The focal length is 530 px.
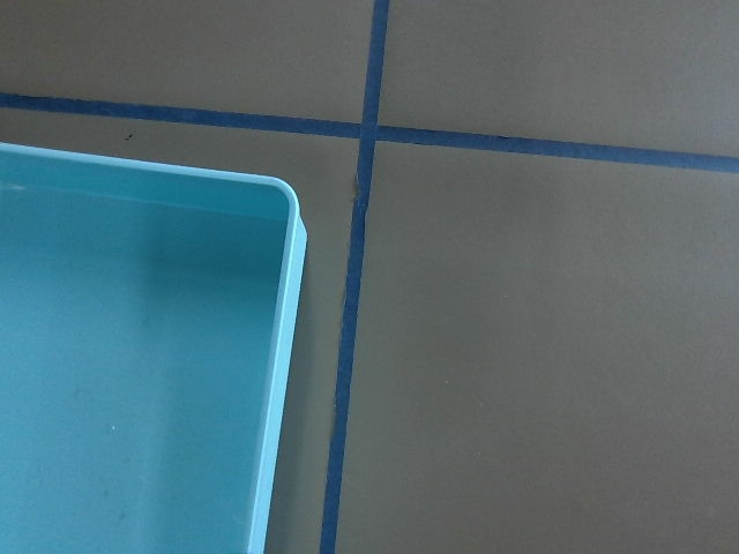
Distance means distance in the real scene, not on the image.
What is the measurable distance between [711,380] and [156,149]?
15.70 inches

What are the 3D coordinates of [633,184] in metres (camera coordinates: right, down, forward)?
(0.173, -0.060, 0.352)

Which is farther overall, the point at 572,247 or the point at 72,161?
the point at 572,247

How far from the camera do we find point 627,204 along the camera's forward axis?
352mm

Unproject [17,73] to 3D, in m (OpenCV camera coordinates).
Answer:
(-0.240, -0.138, 0.361)

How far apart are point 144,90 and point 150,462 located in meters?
0.248

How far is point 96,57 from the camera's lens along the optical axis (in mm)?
360

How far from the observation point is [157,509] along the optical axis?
352mm

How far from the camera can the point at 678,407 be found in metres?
0.350

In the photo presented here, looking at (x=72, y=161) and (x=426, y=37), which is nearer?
(x=72, y=161)

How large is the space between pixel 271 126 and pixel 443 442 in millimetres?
239

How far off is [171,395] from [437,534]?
0.198 m

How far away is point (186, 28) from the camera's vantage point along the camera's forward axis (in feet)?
1.179

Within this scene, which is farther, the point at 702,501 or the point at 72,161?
the point at 702,501

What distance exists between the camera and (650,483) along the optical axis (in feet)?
1.147

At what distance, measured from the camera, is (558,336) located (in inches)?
13.85

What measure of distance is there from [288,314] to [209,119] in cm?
15.2

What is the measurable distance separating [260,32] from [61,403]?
28.1cm

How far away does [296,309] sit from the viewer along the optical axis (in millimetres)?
344

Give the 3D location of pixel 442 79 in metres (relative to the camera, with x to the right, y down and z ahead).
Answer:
(0.048, -0.131, 0.356)

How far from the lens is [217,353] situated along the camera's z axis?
0.353m
